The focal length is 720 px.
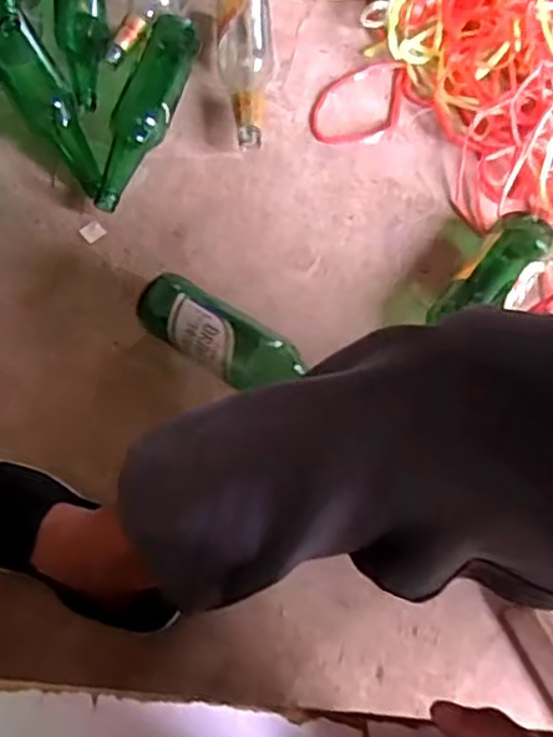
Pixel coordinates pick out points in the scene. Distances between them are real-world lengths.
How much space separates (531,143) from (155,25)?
46.1 cm

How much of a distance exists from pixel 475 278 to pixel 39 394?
461 mm

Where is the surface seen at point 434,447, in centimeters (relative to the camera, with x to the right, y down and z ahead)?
(7.0, 3.3, 36.1)

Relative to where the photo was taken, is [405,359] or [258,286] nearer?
[405,359]

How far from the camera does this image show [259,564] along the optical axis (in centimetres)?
50.1

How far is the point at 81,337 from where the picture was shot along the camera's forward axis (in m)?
0.742

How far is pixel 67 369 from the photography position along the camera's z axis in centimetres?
73.5

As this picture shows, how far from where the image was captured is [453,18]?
88.5cm

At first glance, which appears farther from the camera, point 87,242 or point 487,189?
point 487,189

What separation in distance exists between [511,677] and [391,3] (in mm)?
739

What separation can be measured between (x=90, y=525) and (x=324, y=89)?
23.47 inches

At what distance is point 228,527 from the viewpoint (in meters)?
0.490

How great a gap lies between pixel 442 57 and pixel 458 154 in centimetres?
12.6

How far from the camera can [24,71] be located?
0.774 m

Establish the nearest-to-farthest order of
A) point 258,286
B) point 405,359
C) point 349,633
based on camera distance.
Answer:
point 405,359 → point 349,633 → point 258,286

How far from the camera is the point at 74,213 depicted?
0.782 metres

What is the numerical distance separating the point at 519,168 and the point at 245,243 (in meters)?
0.319

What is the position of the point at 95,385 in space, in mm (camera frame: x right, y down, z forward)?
(-188, 15, 733)

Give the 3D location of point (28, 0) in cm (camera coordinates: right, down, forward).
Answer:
(-30.7, -45.8, 80.8)

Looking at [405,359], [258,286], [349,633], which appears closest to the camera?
[405,359]

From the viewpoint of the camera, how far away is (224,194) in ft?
2.675

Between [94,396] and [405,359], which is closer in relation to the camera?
[405,359]

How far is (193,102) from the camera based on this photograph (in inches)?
33.44
